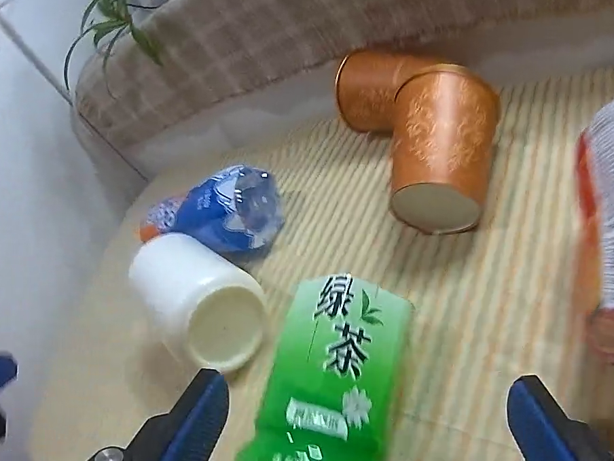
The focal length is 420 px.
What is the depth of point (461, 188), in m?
0.21
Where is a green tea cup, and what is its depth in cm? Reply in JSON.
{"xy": [327, 400], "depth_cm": 15.8}
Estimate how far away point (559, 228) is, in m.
0.21
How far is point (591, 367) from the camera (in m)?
0.16
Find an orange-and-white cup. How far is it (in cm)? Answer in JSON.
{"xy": [446, 139], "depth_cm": 21.8}
